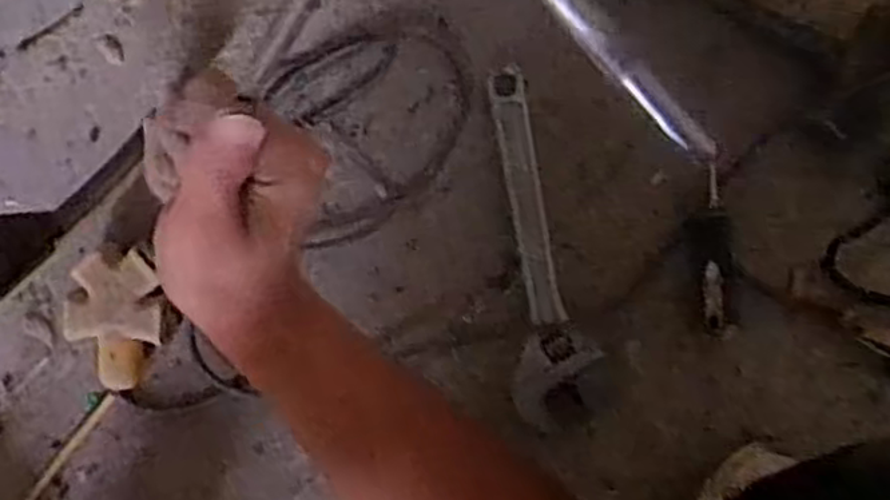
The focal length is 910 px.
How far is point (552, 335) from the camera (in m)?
0.718
